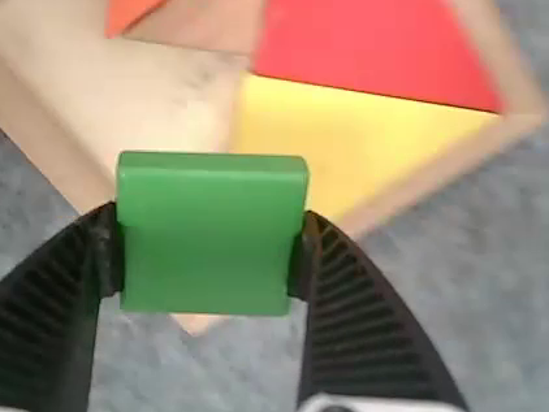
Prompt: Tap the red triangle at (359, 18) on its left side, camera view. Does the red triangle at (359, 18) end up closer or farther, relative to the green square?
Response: farther

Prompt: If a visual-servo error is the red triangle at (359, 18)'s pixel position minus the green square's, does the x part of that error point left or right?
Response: right

